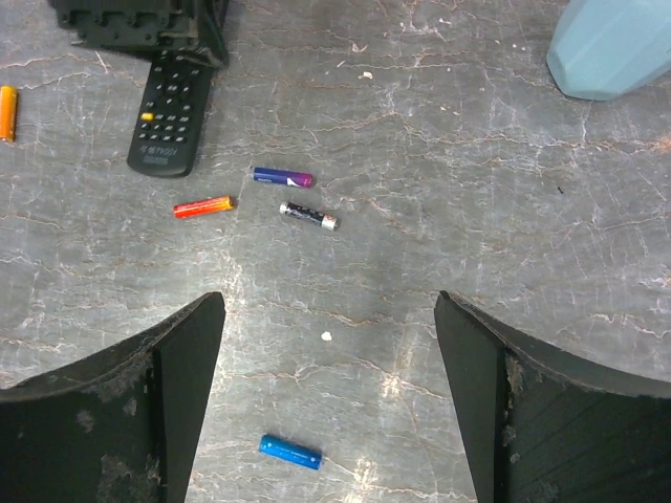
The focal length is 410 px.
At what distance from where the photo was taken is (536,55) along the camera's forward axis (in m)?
0.317

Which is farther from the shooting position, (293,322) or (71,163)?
(71,163)

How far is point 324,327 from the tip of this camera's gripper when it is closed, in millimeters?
150

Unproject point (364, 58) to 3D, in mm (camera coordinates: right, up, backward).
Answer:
(24, 153, -322)

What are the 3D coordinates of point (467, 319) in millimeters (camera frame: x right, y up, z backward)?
(38, -19, -117)

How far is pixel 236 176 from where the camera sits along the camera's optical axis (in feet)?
1.027

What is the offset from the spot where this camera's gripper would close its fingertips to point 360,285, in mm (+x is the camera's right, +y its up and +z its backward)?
(21, -6, -149)

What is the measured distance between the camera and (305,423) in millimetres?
286

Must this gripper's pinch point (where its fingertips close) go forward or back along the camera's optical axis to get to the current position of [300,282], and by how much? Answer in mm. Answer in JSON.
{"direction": "forward", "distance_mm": 151}

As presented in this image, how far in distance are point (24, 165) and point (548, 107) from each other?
16.23 inches

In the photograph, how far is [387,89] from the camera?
318mm

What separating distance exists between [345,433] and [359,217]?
0.154 meters

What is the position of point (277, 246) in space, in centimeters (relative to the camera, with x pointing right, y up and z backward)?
(-4.2, 0.4, -30.4)

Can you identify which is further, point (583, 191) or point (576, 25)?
point (583, 191)

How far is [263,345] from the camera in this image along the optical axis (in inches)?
11.61

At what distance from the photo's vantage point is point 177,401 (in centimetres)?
10.7

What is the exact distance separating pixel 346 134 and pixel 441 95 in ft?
0.262

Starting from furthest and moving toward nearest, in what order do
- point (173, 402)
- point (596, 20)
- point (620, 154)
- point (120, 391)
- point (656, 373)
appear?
1. point (620, 154)
2. point (656, 373)
3. point (596, 20)
4. point (173, 402)
5. point (120, 391)

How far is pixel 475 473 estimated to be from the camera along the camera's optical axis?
0.368 feet

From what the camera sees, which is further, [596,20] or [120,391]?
[596,20]

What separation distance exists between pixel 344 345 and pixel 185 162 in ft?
0.567

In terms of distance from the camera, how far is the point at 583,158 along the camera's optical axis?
0.304 m

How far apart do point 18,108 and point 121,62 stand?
0.091 meters

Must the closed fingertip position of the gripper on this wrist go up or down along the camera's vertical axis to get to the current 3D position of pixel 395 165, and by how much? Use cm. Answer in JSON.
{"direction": "up", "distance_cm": 8.4}

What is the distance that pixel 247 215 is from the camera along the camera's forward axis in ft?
1.012

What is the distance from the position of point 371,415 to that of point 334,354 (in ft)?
0.160

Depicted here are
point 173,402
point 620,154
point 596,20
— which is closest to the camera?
point 173,402
